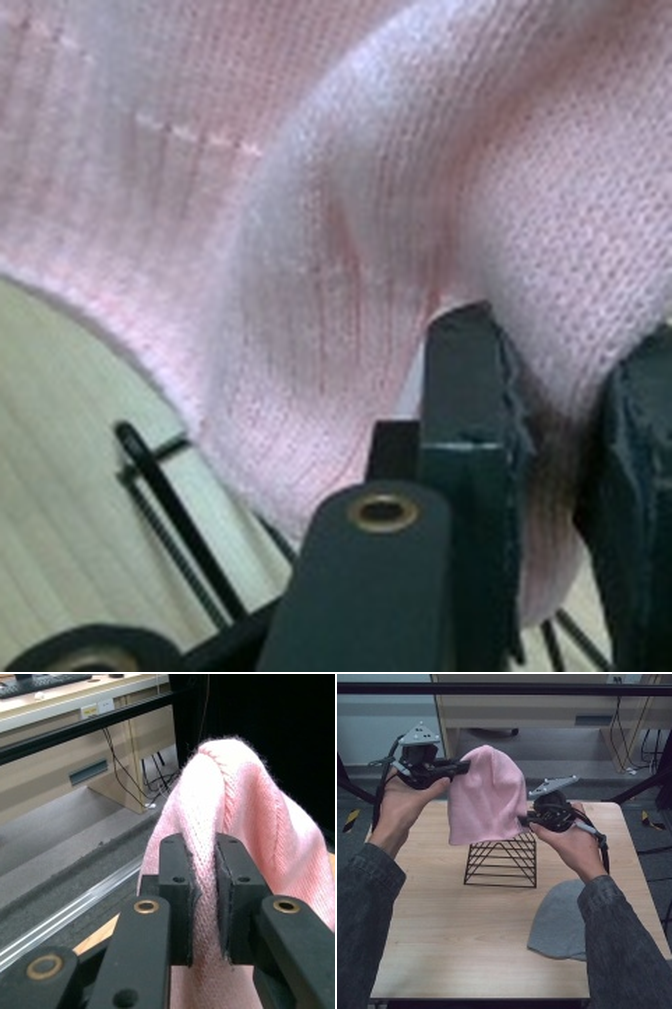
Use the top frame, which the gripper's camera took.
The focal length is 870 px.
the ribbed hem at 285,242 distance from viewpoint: 5 in.
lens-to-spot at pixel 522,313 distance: 4 in.
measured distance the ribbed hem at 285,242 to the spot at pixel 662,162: 2 in.
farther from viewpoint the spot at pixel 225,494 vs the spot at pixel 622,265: The spot at pixel 225,494.
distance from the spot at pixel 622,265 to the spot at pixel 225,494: 10 in.
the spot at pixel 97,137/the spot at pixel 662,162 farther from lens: The spot at pixel 97,137.
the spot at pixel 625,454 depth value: 3 in.
